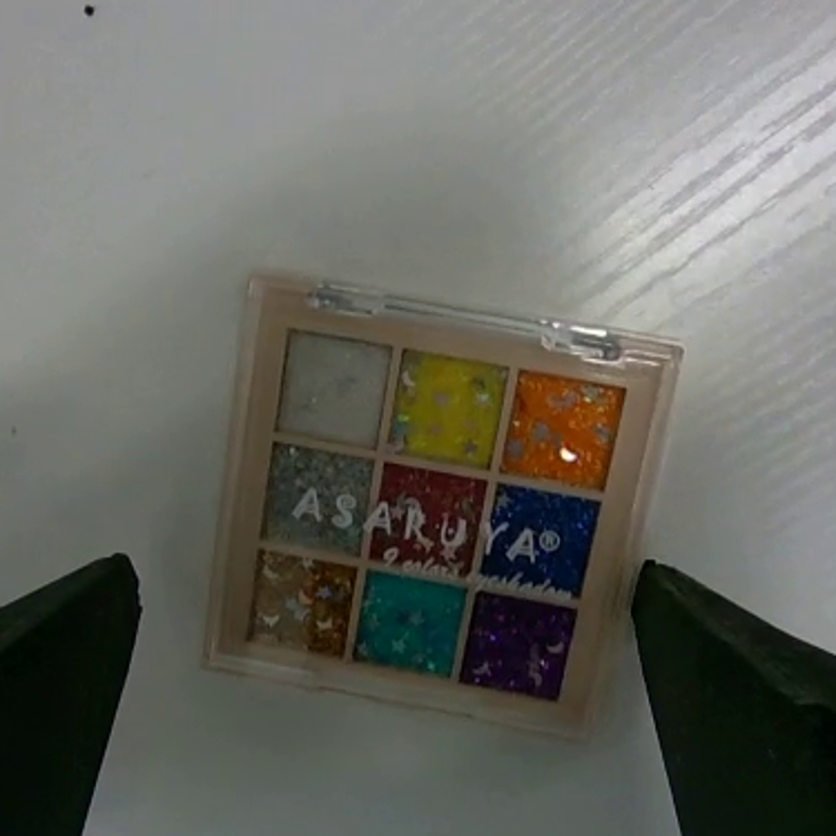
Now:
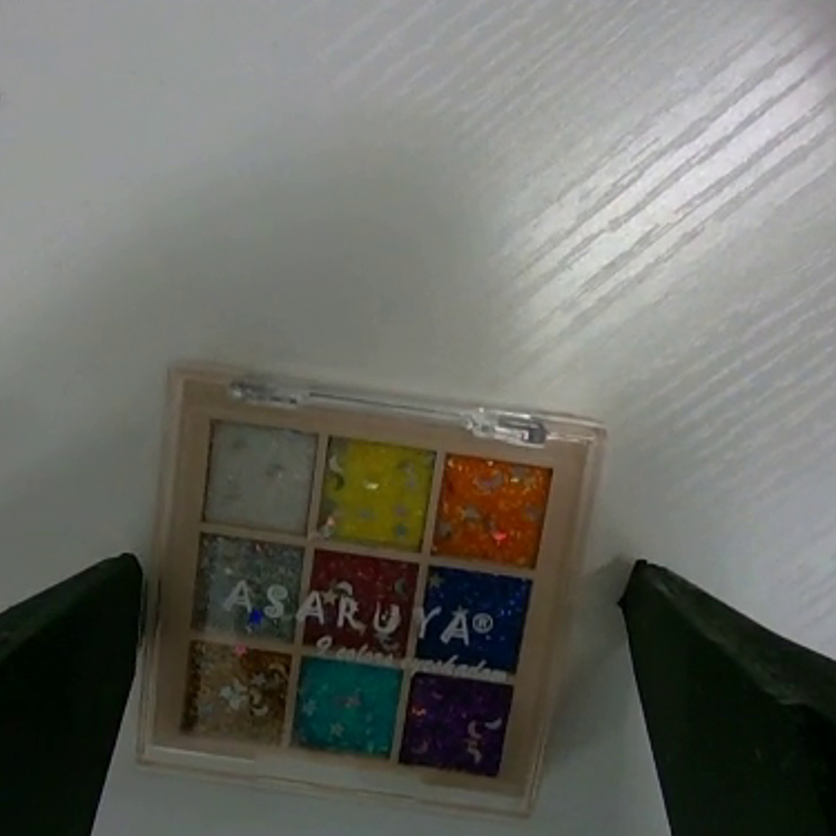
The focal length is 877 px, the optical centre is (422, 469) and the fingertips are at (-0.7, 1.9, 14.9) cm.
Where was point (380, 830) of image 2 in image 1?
[437, 750]
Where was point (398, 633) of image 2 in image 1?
[464, 551]
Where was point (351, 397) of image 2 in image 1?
[426, 310]
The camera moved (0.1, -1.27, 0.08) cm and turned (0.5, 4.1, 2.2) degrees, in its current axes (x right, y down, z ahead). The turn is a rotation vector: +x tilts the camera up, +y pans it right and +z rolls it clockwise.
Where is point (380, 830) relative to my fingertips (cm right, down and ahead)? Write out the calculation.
Same point in image 1: (437, 750)
Lens distortion: small
Corrected for the turn = (437, 750) rotated by (-0.5, -4.1, -2.2) degrees = (385, 759)
Disparity in y = 759 - 830 = -71 px
Pixels from centre = 759 - 469 = 290 px
Depth = (focal length × move down - pixels from centre × move ahead) / disparity = (877 × (-1.27) - 290 × 0.08) / (-71) = (-1113.79 - 23.2) / (-71) = -1136.99 / (-71) = 16.0 cm
Right of the camera = (x - centre x) × depth / focal length = (380 - 422) × 16.0 / 877 = -0.8 cm
Down from the camera = (y - centre y) × depth / focal length = (830 - 469) × 16.0 / 877 = 6.6 cm
From the fingertips = (right, down, depth) - fingertips = (-0.8, 6.6, 16.0) - (-0.7, 1.9, 14.9) = (-0.1, 4.7, 1.1) cm
Is that point where the fingertips would close? no
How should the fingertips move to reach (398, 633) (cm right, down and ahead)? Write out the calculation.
Same point in image 1: (464, 551)
Lens distortion: small
Corrected for the turn = (464, 551) rotated by (-0.5, -4.1, -2.2) degrees = (404, 558)
Disparity in y = 558 - 633 = -75 px
Pixels from centre = 558 - 469 = 89 px
Depth = (focal length × move down - pixels from centre × move ahead) / disparity = (877 × (-1.27) - 89 × 0.08) / (-75) = (-1113.79 - 7.12) / (-75) = -1120.91 / (-75) = 14.9 cm
Right of the camera = (x - centre x) × depth / focal length = (398 - 422) × 14.9 / 877 = -0.4 cm
Down from the camera = (y - centre y) × depth / focal length = (633 - 469) × 14.9 / 877 = 2.8 cm
From the fingertips = (right, down, depth) - fingertips = (-0.4, 2.8, 14.9) - (-0.7, 1.9, 14.9) = (0.3, 0.9, 0.0) cm
Is that point where the fingertips would close? yes
